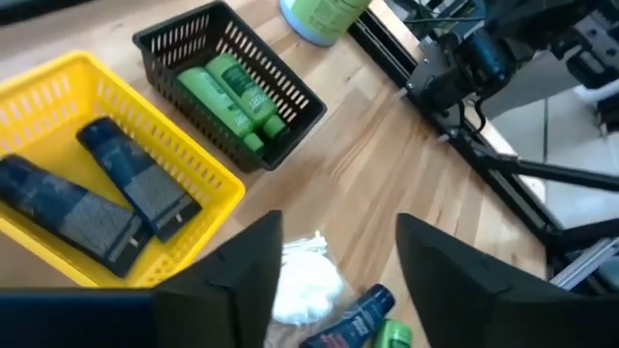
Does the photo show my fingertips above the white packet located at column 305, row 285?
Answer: Yes.
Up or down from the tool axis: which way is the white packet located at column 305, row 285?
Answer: It's down.
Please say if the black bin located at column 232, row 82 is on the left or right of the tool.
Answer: Pretty sure it's left.
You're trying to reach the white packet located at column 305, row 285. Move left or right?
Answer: The white packet located at column 305, row 285? left.
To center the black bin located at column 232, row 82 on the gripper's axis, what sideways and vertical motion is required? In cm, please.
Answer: The alignment correction needed for the black bin located at column 232, row 82 in gripper coordinates is 9.1 cm to the left and 3.7 cm up.
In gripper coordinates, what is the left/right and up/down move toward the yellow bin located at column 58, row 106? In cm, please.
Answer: Move the gripper 19.3 cm to the left and 2.6 cm up.
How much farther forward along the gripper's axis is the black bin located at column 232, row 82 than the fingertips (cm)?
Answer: I'd say 23.3 cm.
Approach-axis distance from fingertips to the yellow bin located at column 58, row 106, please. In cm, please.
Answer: 13.0 cm forward.
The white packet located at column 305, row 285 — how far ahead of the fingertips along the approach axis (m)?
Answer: 0.126 m more.
